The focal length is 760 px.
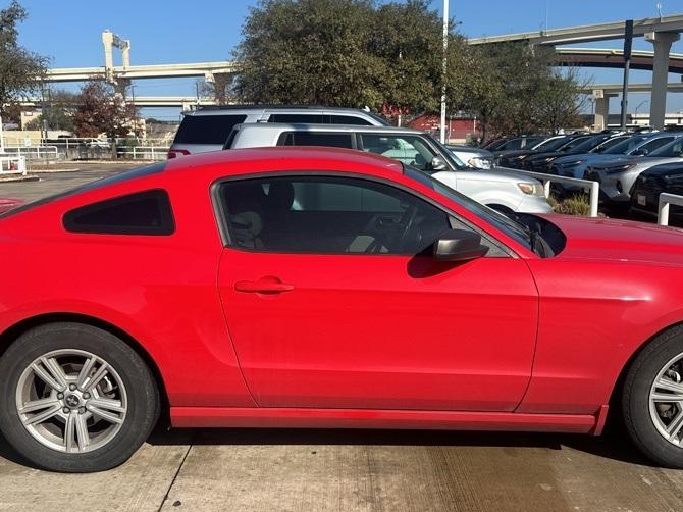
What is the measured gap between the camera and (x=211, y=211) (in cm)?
387

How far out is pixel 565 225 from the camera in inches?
179

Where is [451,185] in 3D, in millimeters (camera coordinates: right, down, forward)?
(1288, -831, 8948)

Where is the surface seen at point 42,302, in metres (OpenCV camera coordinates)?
(-1.45, 0.23, 3.72)

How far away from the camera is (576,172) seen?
57.7 ft

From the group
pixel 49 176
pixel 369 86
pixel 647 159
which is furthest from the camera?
pixel 49 176

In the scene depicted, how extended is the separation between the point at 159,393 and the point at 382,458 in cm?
124

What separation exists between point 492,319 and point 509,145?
33.0m

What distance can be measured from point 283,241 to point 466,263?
0.92m

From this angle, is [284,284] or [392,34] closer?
[284,284]

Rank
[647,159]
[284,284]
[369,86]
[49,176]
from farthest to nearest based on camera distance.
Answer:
[49,176] → [369,86] → [647,159] → [284,284]

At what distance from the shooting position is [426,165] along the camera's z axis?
9.54 metres

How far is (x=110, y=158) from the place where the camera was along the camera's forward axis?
50883 mm

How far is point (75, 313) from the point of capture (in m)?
3.74

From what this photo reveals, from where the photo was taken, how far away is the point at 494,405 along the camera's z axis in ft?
12.4

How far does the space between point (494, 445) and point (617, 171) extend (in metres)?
12.4

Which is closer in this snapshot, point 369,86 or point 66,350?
point 66,350

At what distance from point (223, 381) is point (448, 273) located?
1.23 meters

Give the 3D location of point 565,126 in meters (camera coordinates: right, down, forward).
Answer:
(15.32, -8.82, 52.12)

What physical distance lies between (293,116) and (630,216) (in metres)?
6.90

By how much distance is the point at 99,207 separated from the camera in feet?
13.0

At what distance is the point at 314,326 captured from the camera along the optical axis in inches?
146

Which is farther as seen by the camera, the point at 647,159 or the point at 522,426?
the point at 647,159
